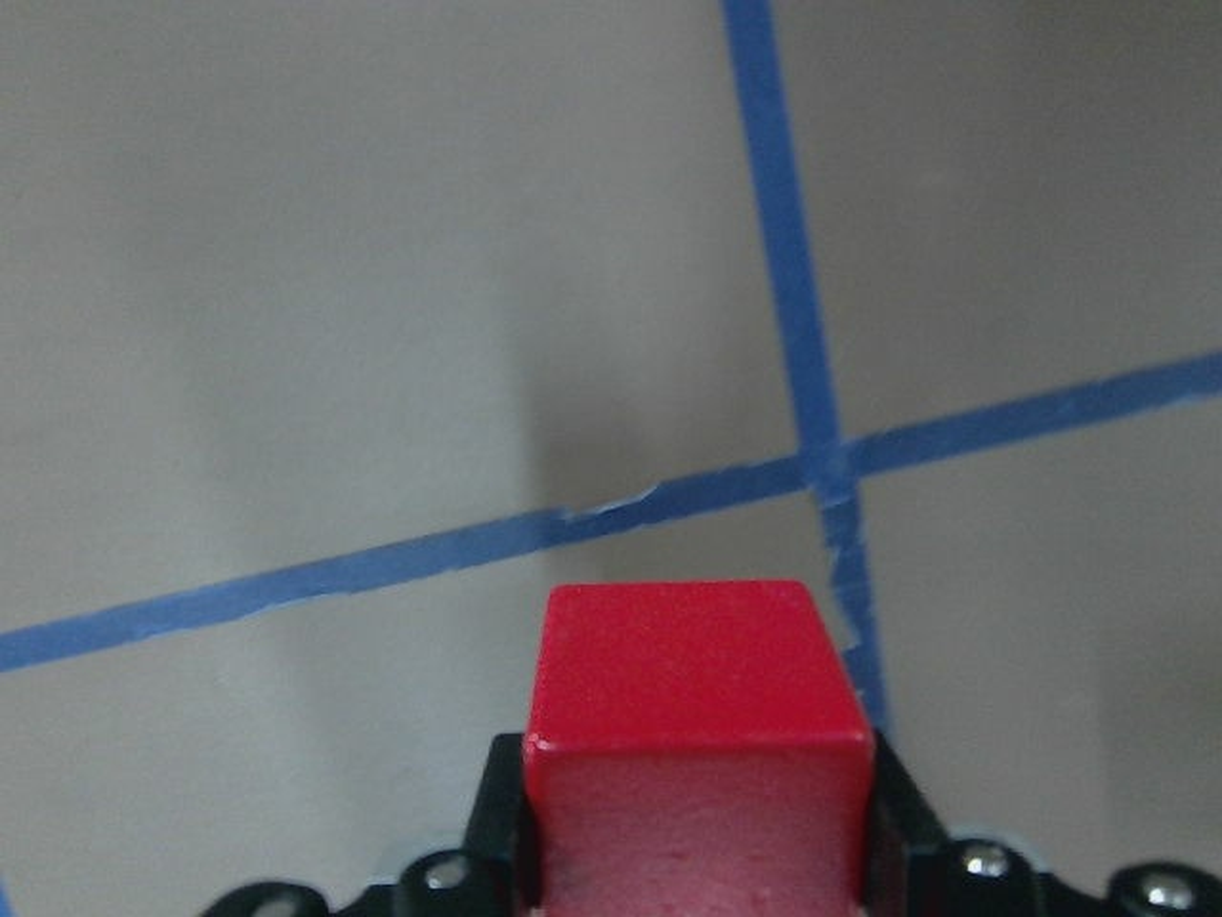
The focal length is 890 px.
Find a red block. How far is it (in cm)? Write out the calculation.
Position in the image: (701, 740)
Edges: (526, 748), (871, 748)
Span in the image = 871 - 526 = 345 px
True span ~ 5.3 cm
Distance from the camera = focal length * true span / span in the image = 890 * 5.3 / 345 = 13.7 cm
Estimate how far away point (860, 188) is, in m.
0.217
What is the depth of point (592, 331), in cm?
22.2
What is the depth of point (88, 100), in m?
0.210
